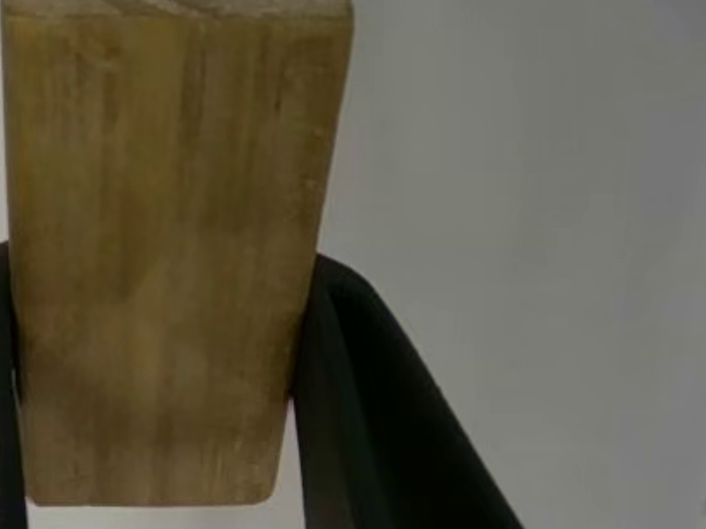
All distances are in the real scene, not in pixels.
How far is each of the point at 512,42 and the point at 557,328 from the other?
0.057m

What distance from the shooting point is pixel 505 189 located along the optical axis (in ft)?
0.688

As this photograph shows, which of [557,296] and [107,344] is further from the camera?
[557,296]

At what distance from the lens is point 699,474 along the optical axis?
0.240 meters

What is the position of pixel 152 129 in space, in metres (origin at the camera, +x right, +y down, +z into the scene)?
(-0.018, -0.012, 0.098)

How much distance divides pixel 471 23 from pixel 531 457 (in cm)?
9.1

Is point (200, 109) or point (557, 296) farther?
point (557, 296)

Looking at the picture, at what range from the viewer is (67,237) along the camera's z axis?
0.338 feet

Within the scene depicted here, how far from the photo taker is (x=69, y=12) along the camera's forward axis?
91 mm

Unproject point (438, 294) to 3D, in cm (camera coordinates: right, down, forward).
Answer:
(1.5, 0.6, 21.9)

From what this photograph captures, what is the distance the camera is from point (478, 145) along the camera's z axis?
0.206 m

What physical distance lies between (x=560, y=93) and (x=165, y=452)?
10.9cm

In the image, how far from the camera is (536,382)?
22.9 centimetres

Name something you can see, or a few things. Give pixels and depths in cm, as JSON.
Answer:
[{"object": "pale arched block", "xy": [176, 127], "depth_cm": 9.9}]

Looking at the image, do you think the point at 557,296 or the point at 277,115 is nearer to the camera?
the point at 277,115

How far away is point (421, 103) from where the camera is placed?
201mm

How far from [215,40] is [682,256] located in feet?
0.462

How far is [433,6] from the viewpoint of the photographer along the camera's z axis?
0.635 ft
